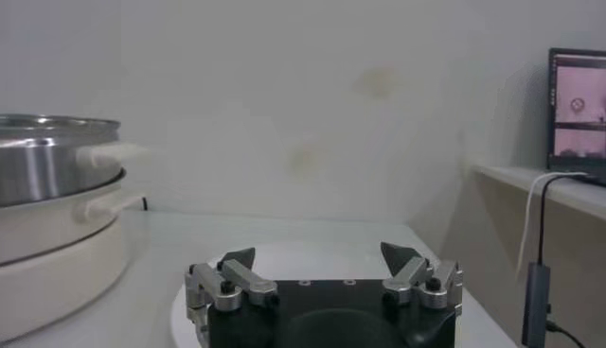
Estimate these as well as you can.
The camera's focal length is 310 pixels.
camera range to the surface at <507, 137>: 0.721 meters
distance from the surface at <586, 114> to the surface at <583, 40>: 0.181 meters
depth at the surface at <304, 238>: 0.628 meters
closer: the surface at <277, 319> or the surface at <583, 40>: the surface at <277, 319>
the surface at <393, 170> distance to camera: 0.727 meters
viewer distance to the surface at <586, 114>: 0.646 meters
